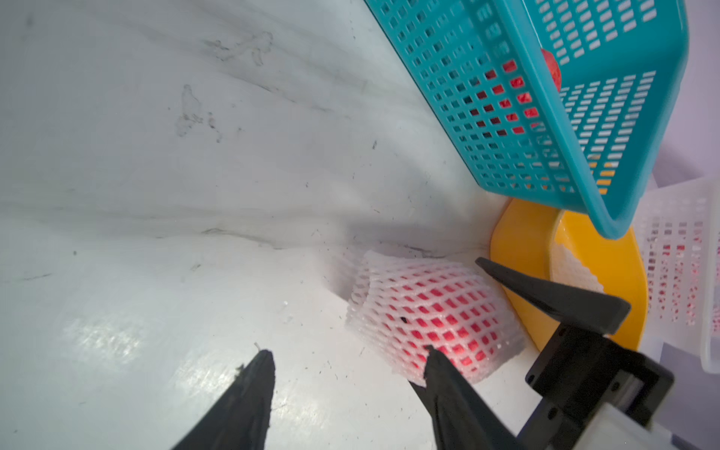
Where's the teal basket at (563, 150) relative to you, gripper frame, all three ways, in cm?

12.5 cm right, 5.6 cm up, 8.9 cm forward

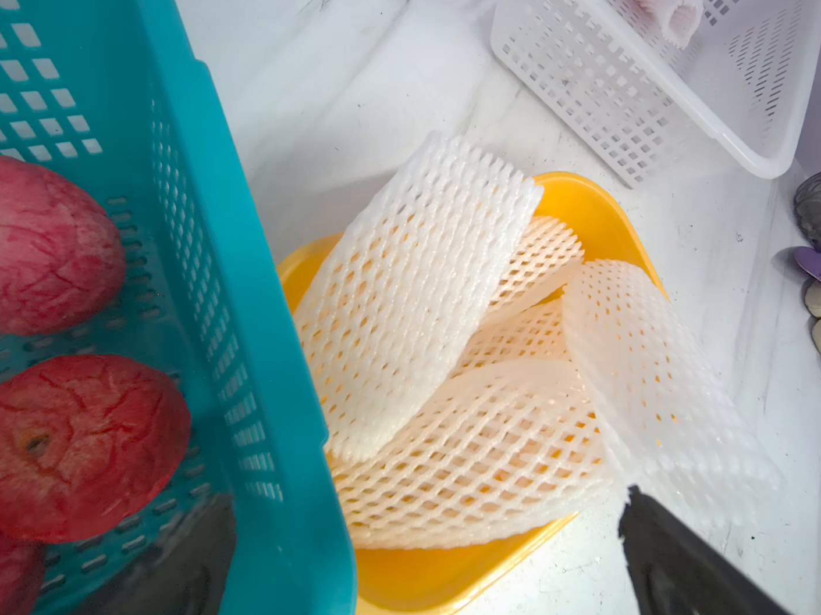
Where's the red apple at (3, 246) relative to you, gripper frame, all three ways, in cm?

15.9 cm left, 3.8 cm up, 7.5 cm forward

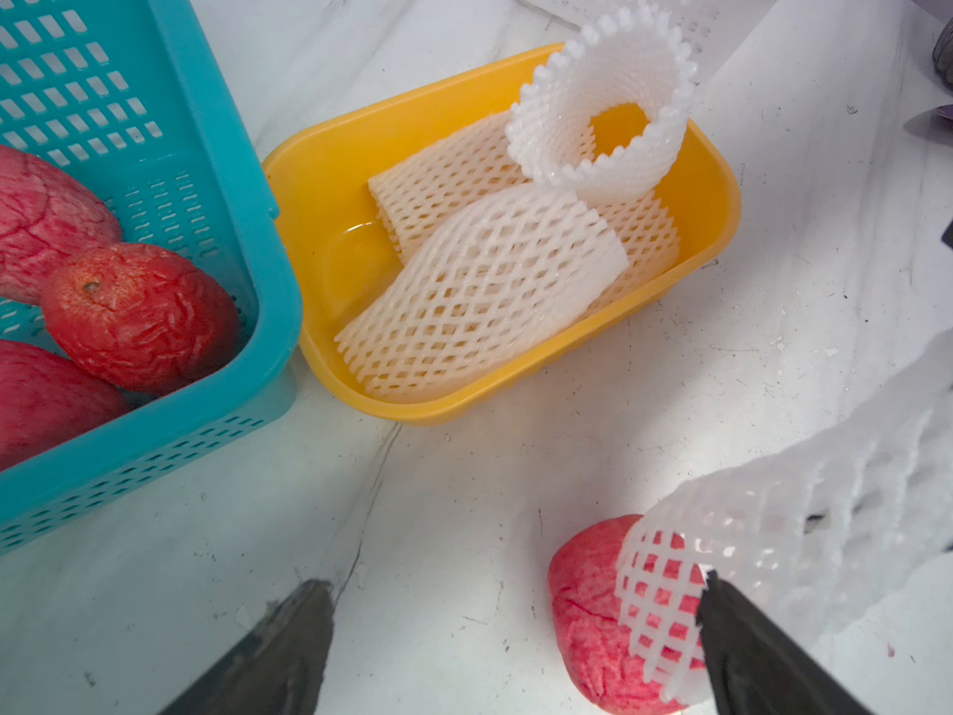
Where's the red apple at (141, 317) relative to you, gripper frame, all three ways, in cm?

16.7 cm left, 2.4 cm up, 11.1 cm forward

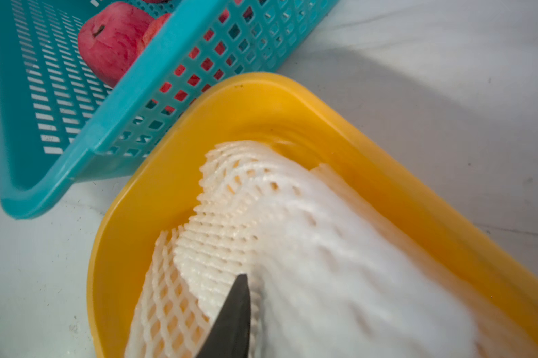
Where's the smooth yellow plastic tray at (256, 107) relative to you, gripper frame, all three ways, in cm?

0.7 cm left, 5.2 cm up, 6.7 cm forward

